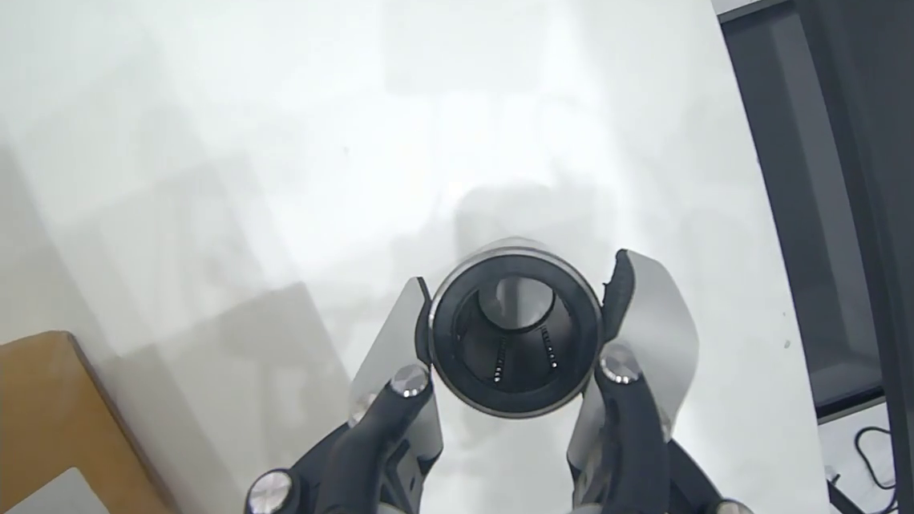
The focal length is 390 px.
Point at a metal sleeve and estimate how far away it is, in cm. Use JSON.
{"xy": [515, 347], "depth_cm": 12.8}
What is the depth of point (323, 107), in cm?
16.6
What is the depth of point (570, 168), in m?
0.168
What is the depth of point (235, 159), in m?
0.171
